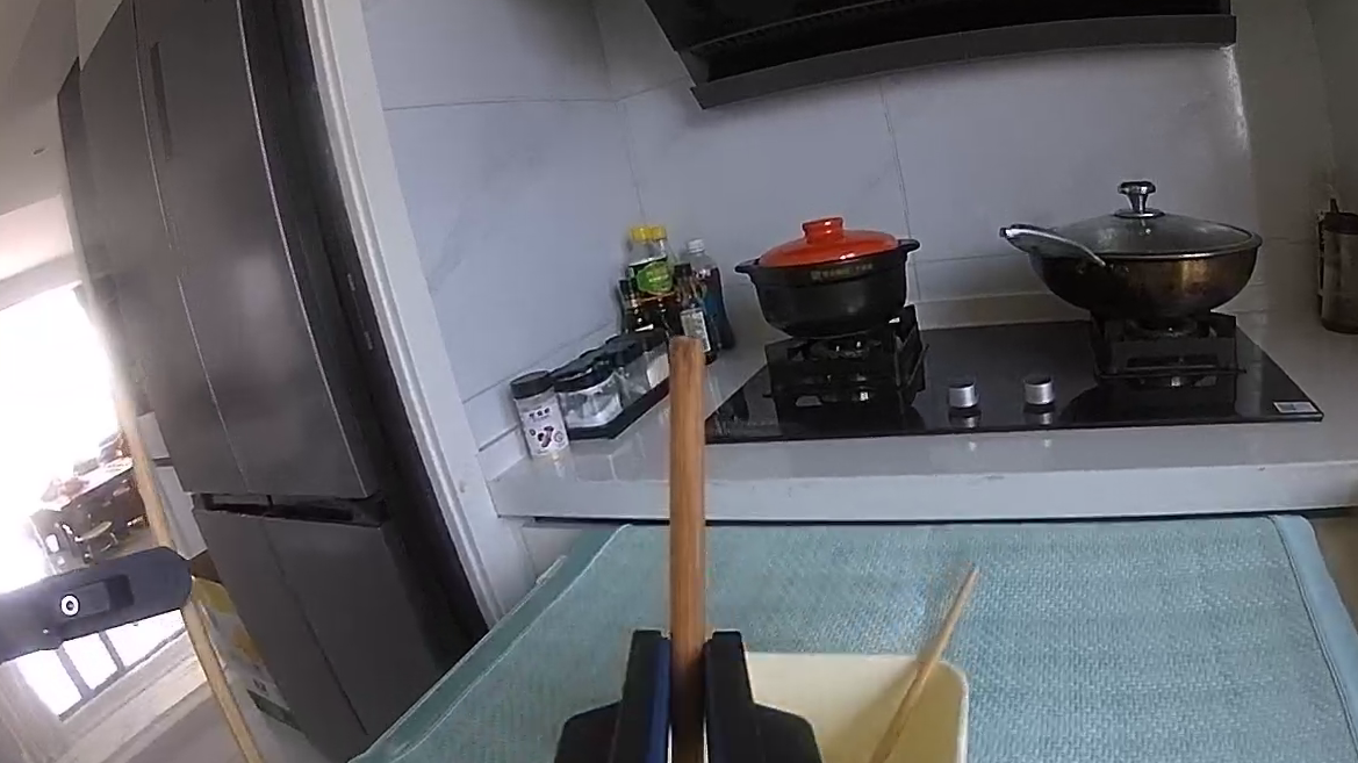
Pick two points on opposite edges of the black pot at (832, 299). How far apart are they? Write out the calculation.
True size ~ 19.6 cm
Edges: (760, 303), (906, 282)
Size in the image = sqrt((906 - 760)**2 + (303 - 282)**2) = 148 px
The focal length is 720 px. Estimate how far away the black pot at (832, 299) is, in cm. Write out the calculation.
Distance = focal length * true size / size in the image = 720 * 19.6 / 148 = 95.4 cm
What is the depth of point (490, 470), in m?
0.92
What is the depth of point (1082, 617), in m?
0.49
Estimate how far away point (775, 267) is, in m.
0.88
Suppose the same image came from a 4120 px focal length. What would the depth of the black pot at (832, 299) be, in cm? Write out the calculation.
Distance = focal length * true size / size in the image = 4120 * 19.6 / 148 = 545.6 cm
